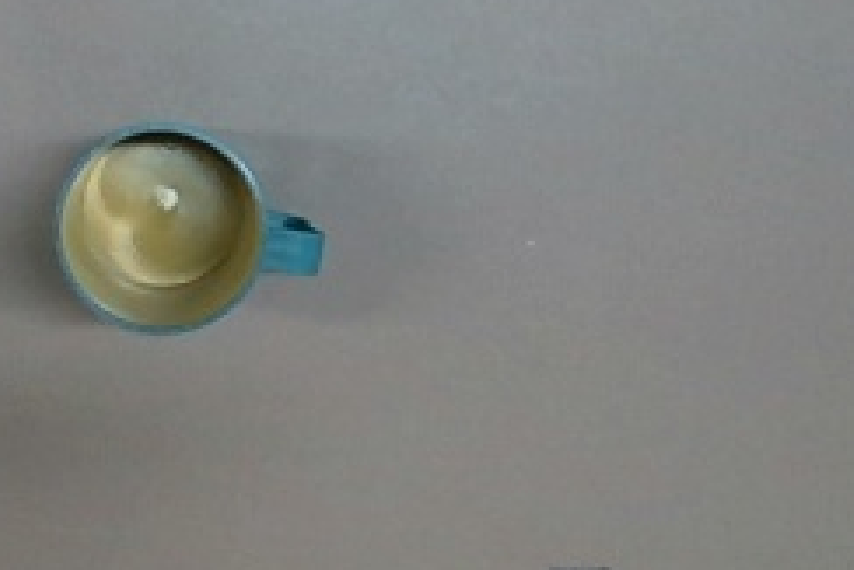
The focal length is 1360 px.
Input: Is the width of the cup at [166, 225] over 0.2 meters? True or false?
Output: false
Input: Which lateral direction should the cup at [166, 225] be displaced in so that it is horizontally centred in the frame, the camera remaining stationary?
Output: right
